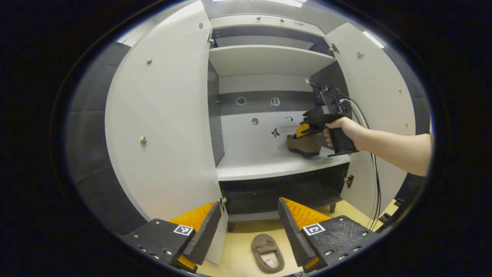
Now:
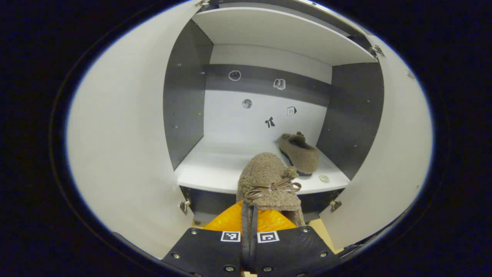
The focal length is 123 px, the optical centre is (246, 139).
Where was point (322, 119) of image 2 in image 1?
hidden
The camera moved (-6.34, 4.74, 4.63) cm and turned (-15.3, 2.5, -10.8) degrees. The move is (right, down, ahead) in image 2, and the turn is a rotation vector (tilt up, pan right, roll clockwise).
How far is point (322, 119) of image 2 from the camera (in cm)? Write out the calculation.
Same point in image 1: hidden, so can't triangulate
Depth ≈ 56.1 cm
